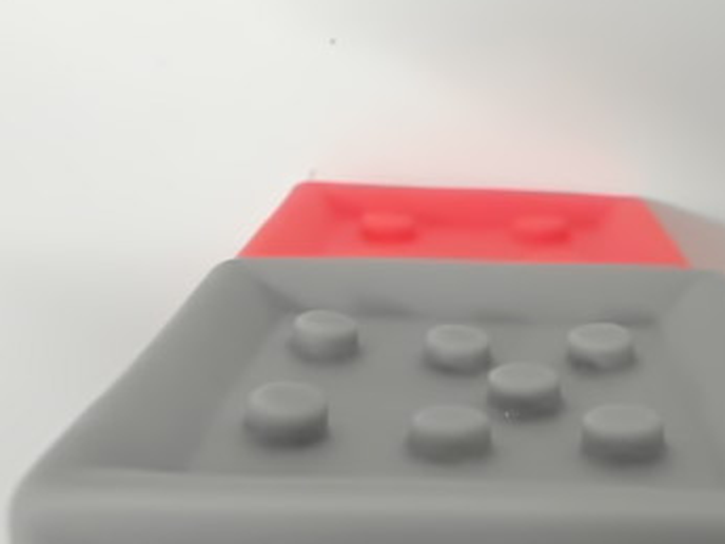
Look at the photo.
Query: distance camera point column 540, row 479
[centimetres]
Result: 7.6
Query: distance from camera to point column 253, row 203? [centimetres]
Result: 16.5
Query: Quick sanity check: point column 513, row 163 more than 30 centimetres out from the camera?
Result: Nope.
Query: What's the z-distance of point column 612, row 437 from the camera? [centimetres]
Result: 7.8
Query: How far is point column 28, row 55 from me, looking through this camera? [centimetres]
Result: 16.3
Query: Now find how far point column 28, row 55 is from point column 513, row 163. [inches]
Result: 2.8
